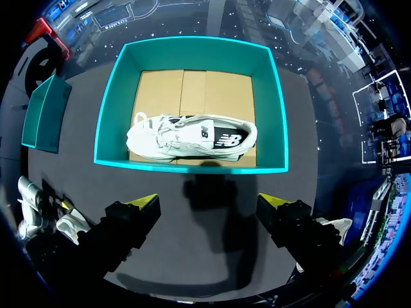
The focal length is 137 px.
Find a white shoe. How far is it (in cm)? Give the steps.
Pixel: (191, 136)
Opposite edges: (191, 157), (192, 116)
Span in pixels = sqrt((192 - 191)**2 + (157 - 116)**2) = 41 px
Real span ~ 7.9 cm
Depth = focal length * real span / span in pixels = 137 * 7.9 / 41 = 26.4 cm
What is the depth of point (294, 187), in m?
0.363
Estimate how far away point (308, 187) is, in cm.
36.8
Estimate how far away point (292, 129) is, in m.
0.383
